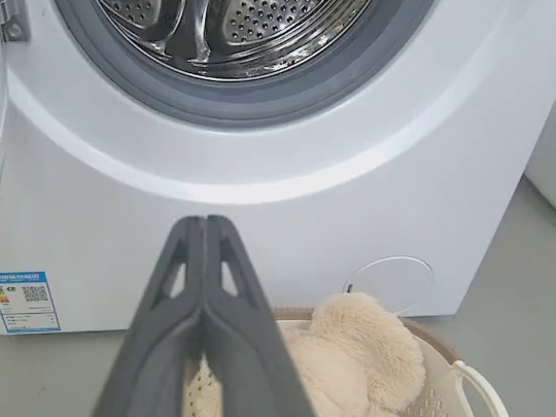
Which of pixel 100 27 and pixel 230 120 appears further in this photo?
pixel 230 120

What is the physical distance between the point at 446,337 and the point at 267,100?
0.439m

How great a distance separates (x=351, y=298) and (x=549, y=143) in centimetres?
66.3

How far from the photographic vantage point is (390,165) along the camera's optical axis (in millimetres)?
536

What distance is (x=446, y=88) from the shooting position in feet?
1.679

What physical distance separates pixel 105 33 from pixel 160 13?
0.391m

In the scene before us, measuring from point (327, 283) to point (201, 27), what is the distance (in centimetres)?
46.3

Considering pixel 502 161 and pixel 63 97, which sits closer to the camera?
pixel 63 97

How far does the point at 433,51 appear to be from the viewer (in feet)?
1.605

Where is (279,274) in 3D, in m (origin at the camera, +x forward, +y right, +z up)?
(0.609, 0.000, -0.080)

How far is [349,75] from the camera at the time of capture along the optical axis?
48.7 centimetres

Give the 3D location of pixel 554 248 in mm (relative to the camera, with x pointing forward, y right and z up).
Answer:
(898, 460, -68)

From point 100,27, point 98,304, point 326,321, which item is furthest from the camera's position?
point 98,304

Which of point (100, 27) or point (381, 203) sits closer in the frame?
point (100, 27)

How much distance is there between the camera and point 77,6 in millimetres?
406

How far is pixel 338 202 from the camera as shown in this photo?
1.829ft

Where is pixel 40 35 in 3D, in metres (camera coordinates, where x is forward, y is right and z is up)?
(0.413, -0.207, 0.152)

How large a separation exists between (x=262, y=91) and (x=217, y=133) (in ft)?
0.199

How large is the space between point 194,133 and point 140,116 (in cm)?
5.6

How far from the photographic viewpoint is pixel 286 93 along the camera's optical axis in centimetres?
49.4

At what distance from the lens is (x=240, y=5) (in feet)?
2.577

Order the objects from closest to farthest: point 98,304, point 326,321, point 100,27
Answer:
point 100,27 → point 326,321 → point 98,304

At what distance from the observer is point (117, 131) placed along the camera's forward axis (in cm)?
48.2
